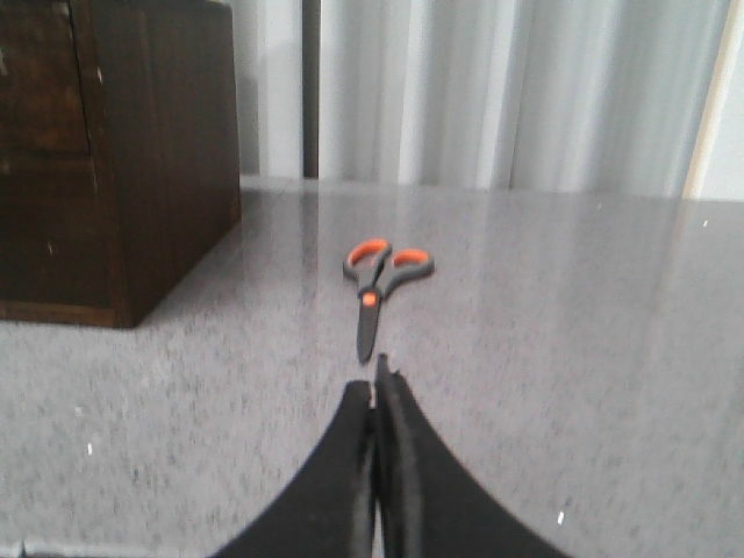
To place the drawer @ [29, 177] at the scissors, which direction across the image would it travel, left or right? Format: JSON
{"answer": "right"}

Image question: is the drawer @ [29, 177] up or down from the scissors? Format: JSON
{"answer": "up"}

